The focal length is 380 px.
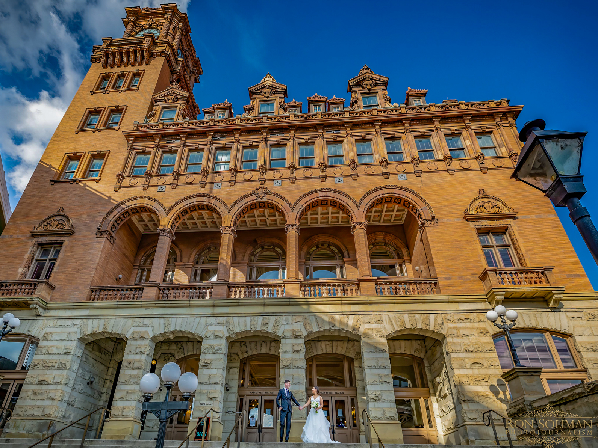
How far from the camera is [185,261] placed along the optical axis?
2147 cm

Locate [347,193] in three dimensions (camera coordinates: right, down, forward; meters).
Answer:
(2.46, -1.58, 19.64)

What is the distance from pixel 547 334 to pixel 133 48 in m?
32.2

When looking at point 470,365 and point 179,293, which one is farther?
point 179,293

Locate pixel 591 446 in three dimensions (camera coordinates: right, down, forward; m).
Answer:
(6.20, 4.72, 8.19)

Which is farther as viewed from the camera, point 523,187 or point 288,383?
point 523,187

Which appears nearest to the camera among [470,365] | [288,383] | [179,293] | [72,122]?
[288,383]

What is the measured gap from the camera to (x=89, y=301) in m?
17.0

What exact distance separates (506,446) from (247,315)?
9.92 meters

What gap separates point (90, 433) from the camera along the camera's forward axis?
16.8m

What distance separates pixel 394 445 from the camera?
11.1 meters

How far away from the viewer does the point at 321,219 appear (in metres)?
22.0

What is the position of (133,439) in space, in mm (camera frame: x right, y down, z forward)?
(-5835, 7622, 13405)

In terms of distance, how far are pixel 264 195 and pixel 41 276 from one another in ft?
37.6

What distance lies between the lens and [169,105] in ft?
83.5

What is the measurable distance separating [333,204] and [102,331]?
39.9 feet

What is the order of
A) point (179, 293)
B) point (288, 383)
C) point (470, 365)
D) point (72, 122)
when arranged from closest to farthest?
point (288, 383), point (470, 365), point (179, 293), point (72, 122)

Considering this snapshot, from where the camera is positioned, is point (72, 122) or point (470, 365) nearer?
point (470, 365)

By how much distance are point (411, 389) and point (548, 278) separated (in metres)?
7.41

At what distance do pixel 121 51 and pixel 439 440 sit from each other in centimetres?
3264

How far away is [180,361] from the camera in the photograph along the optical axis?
18.3 metres

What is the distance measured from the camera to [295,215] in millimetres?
19109

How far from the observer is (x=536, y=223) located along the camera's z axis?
1779 centimetres
